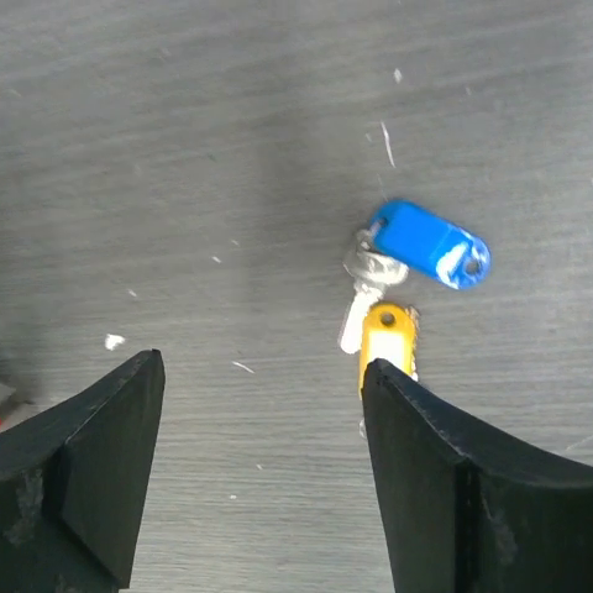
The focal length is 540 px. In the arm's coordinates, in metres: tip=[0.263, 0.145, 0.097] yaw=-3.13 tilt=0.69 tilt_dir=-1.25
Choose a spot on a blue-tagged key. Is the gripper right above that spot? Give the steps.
Blue-tagged key: pixel (421, 240)
Going straight down, the gripper lands at: (311, 303)
Error right in the image ≈ 0.043 m
Error up in the image ≈ 0.028 m
Image right, in the arm's axes = (cos(yaw), sin(yaw)) = (cos(-3.13), sin(-3.13)) = (-1.000, -0.012)
Image up, in the arm's axes = (-sin(yaw), cos(yaw)) = (0.012, -1.000)
Move = error right · image right + error up · image up = 0.043 · (-1.000, -0.012) + 0.028 · (0.012, -1.000) = (-0.043, -0.029) m
Target = tip + move = (0.263, 0.145) + (-0.043, -0.029) = (0.220, 0.116) m
Distance to move = √((-0.043)² + (-0.029)²) = 0.052 m
Lined up (within 0.02 m)? 0.052 ≥ 0.02, so no
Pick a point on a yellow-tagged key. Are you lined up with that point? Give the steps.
Yellow-tagged key: pixel (388, 326)
Going straight down, the gripper lands at: (311, 303)
Error right in the image ≈ 0.033 m
Error up in the image ≈ -0.007 m
Image right, in the arm's axes = (cos(yaw), sin(yaw)) = (cos(-3.13), sin(-3.13)) = (-1.000, -0.012)
Image up, in the arm's axes = (-sin(yaw), cos(yaw)) = (0.012, -1.000)
Move = error right · image right + error up · image up = 0.033 · (-1.000, -0.012) + (-0.007) · (0.012, -1.000) = (-0.033, 0.007) m
Target = tip + move = (0.263, 0.145) + (-0.033, 0.007) = (0.230, 0.152) m
Distance to move = √((-0.033)² + 0.007²) = 0.034 m
Lined up (within 0.02 m)? 0.034 ≥ 0.02, so no
